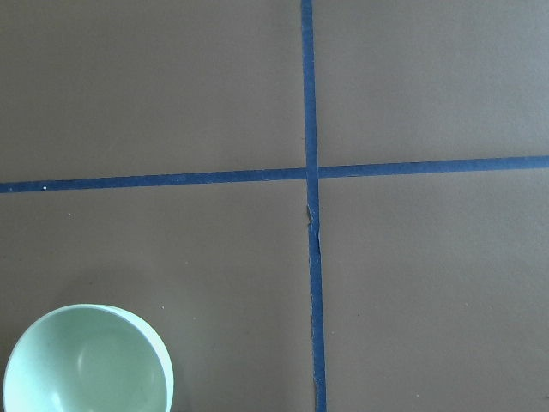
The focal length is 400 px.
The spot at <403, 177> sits 34.6 centimetres from the camera.
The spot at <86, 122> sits 37.6 centimetres from the camera.
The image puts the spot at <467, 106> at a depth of 34.3 centimetres.
